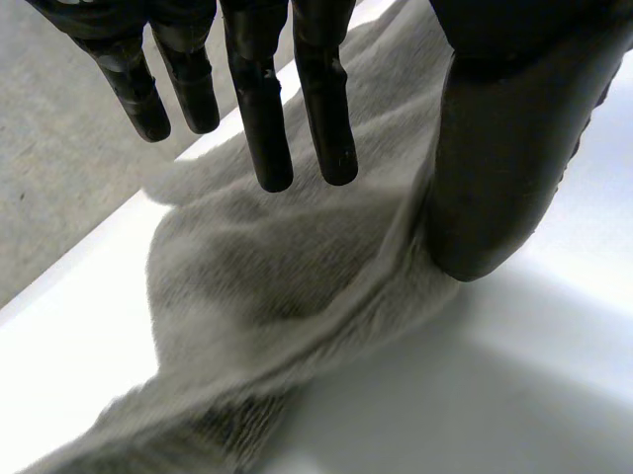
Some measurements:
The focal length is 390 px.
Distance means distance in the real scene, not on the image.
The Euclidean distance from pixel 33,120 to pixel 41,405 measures 16in.
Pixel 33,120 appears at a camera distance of 22in.
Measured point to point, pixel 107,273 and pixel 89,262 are 3in apart.
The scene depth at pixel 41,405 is 14in.
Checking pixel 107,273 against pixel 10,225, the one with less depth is pixel 107,273.
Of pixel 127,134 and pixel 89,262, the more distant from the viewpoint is pixel 127,134.
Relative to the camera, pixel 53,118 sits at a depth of 23in.
